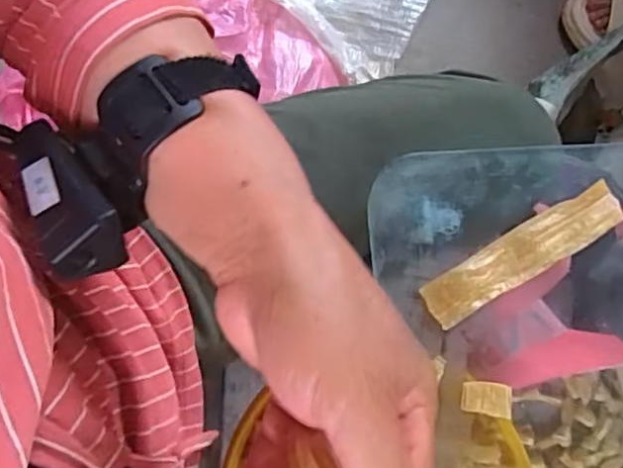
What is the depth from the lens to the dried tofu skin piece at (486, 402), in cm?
33.0
